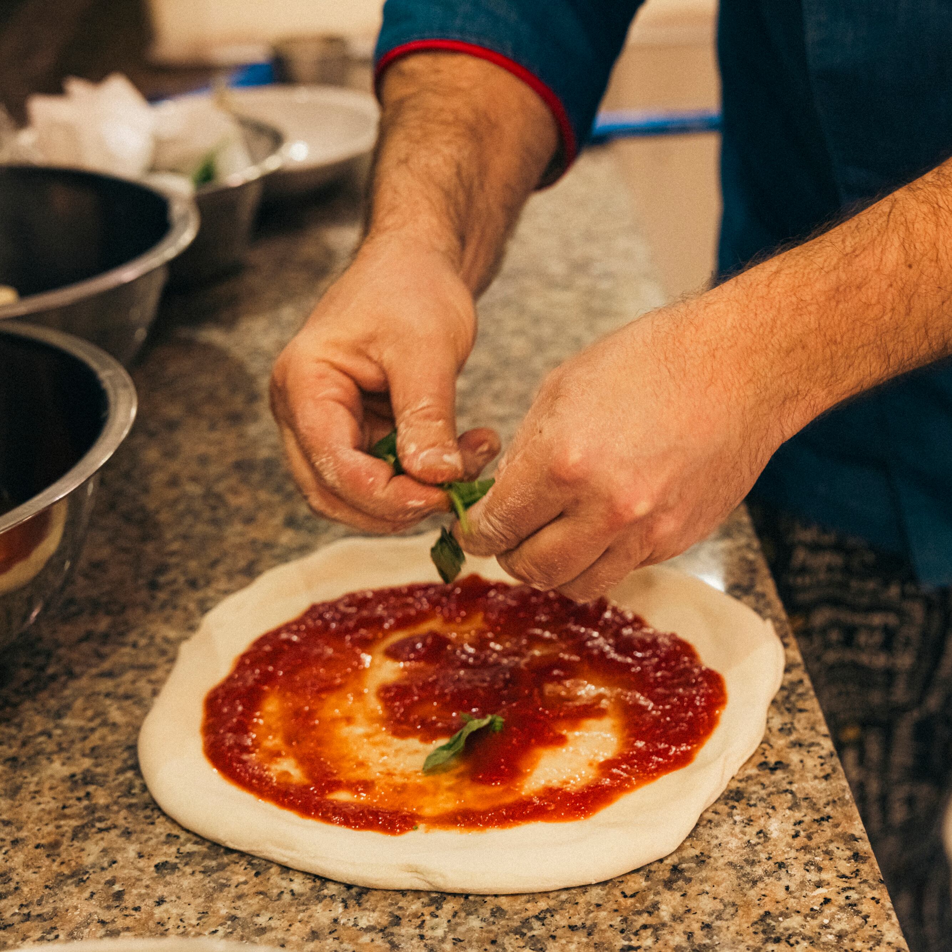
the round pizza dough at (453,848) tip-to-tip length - 10 inches
